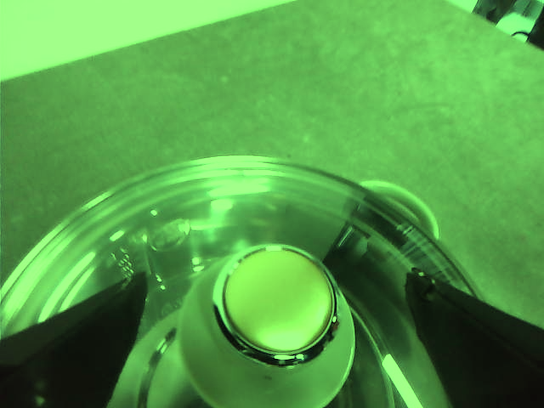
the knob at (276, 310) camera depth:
14.2 centimetres
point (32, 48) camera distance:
48.4 centimetres
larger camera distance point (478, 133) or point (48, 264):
point (478, 133)
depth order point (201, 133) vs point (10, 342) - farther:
point (201, 133)
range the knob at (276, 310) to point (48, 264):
13.0 centimetres
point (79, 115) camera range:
46.0 centimetres
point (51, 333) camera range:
8.8 centimetres
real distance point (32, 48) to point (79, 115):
11.7 centimetres
